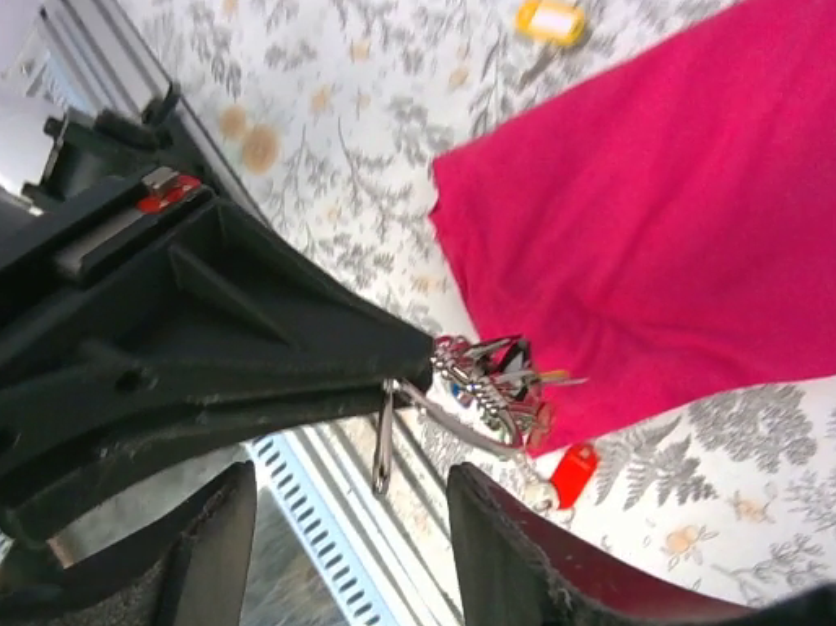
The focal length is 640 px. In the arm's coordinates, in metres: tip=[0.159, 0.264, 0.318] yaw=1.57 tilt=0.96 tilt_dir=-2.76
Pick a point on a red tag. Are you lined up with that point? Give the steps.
Red tag: at (579, 464)
Going straight down, the gripper lands at: (574, 416)
Error right in the picture ≈ 0.000 m
Error up in the picture ≈ -0.032 m
Picture right, in the arm's axes = (cos(yaw), sin(yaw)) = (cos(1.57), sin(1.57)) = (0.001, 1.000)
Picture up, in the arm's axes = (-sin(yaw), cos(yaw)) = (-1.000, 0.001)
Move = error right × picture right + error up × picture up = 0.000 × (0.001, 1.000) + (-0.032) × (-1.000, 0.001) = (0.032, 0.000) m
Target = tip + move = (0.159, 0.264) + (0.032, 0.000) = (0.191, 0.264) m
Distance to move = √(0.032² + 0.000²) = 0.032 m
Lined up (within 0.02 m)? 0.032 ≥ 0.02, so no
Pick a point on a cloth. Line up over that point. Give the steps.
Cloth: at (666, 225)
Going straight down, the gripper lands at: (574, 416)
Error right in the picture ≈ 0.054 m
Error up in the picture ≈ 0.115 m
Picture right, in the arm's axes = (cos(yaw), sin(yaw)) = (cos(1.57), sin(1.57)) = (0.001, 1.000)
Picture up, in the arm's axes = (-sin(yaw), cos(yaw)) = (-1.000, 0.001)
Move = error right × picture right + error up × picture up = 0.054 × (0.001, 1.000) + 0.115 × (-1.000, 0.001) = (-0.115, 0.054) m
Target = tip + move = (0.159, 0.264) + (-0.115, 0.054) = (0.044, 0.318) m
Distance to move = √((-0.115)² + 0.054²) = 0.127 m
Already lined up (within 0.02 m)? 0.127 ≥ 0.02, so no
